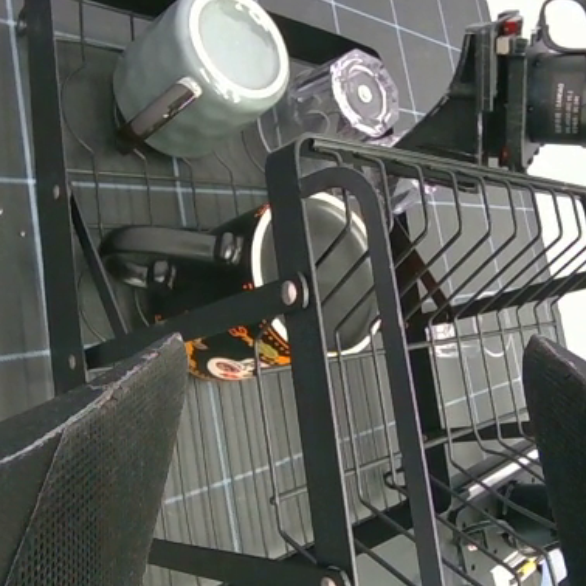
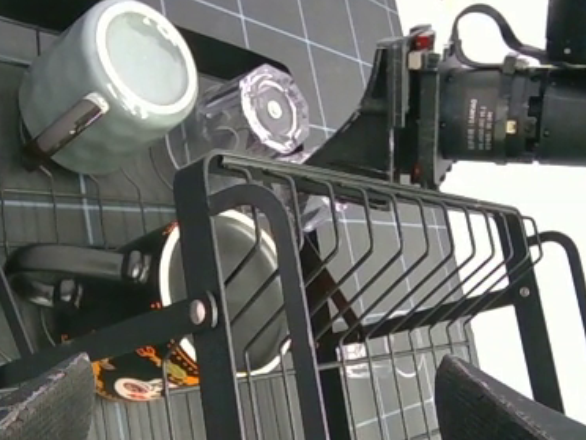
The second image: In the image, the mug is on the left.
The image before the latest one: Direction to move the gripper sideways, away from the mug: right.
